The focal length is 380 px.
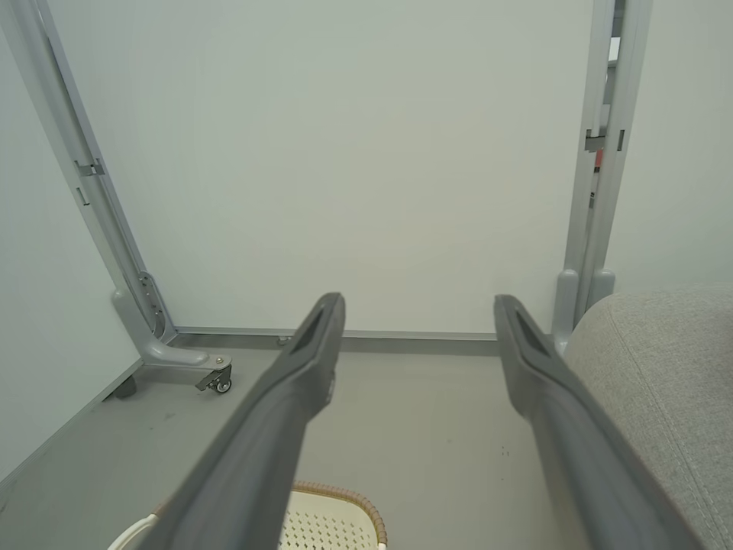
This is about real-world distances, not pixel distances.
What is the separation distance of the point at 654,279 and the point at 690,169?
207mm

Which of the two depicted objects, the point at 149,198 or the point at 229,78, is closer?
the point at 229,78

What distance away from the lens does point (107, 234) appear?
800mm

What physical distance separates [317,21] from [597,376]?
0.650 meters

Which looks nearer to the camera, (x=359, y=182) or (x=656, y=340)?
(x=656, y=340)

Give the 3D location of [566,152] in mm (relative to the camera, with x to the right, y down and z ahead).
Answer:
(339, -209, 599)

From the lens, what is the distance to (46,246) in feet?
2.210

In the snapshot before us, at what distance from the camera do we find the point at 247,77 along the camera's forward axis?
0.665 m

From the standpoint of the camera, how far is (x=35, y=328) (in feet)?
2.167

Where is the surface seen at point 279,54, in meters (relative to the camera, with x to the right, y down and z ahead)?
(-0.145, -0.370, 0.636)

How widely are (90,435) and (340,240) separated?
0.644m

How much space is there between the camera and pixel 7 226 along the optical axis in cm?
61.7

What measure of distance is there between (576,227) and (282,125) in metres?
0.568

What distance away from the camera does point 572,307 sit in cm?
70.0

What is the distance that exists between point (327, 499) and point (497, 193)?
0.544 metres

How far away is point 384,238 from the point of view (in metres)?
0.747

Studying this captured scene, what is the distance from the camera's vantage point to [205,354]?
85.2 cm

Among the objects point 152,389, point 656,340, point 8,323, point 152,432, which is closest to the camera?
point 656,340

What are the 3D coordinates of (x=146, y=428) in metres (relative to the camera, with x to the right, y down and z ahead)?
(-0.442, 0.311, 0.792)

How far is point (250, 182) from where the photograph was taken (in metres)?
0.756

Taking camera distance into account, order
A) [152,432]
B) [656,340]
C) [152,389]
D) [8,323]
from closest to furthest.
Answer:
[656,340]
[8,323]
[152,432]
[152,389]

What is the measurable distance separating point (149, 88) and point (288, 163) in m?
0.284

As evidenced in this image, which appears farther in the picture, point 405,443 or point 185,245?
point 185,245
